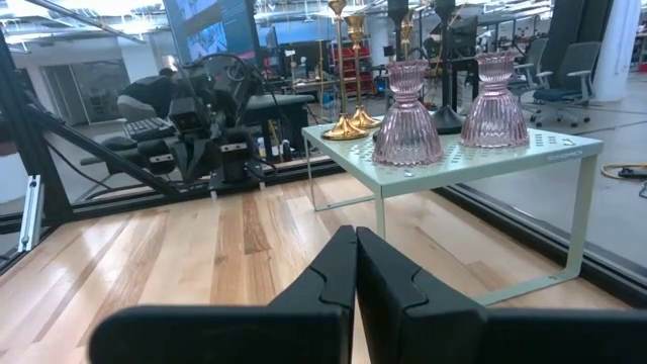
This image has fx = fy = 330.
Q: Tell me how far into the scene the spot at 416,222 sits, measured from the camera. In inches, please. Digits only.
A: 20.5
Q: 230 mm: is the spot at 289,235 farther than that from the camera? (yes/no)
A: yes
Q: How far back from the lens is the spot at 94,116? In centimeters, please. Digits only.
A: 395.9
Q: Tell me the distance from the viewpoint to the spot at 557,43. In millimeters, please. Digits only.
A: 4405
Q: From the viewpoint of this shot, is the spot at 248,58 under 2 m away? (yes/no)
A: yes
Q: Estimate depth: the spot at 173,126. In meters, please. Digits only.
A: 0.550
